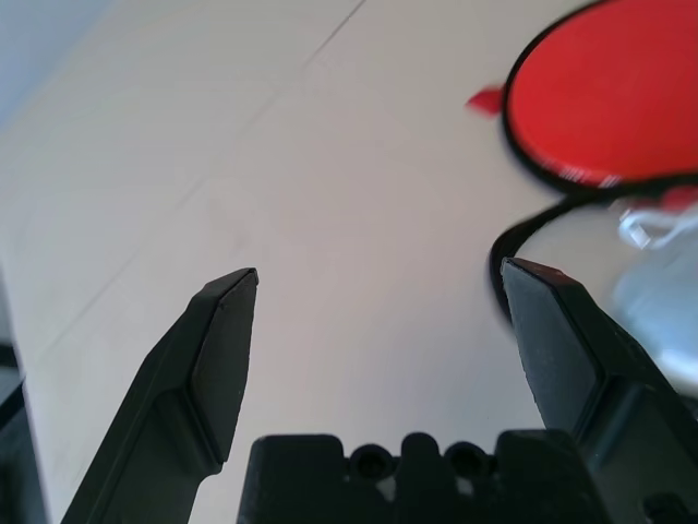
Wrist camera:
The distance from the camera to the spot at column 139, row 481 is 7 centimeters.
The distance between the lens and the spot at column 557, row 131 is 28 centimeters.
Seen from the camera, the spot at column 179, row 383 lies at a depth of 8 centimeters.
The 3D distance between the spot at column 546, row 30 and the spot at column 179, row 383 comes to 36 centimeters.
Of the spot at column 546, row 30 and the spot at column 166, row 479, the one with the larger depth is the spot at column 546, row 30.
